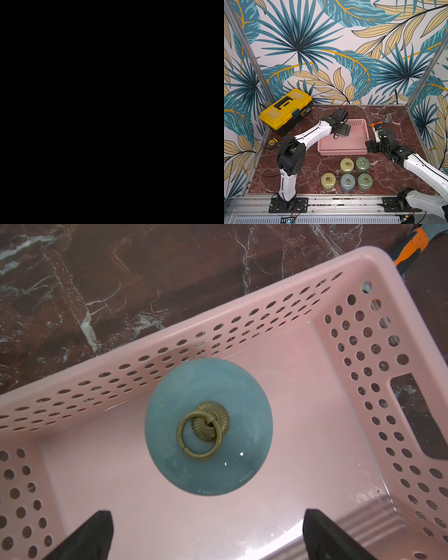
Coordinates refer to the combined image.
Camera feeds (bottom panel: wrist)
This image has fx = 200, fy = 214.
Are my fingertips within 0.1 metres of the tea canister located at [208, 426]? Yes
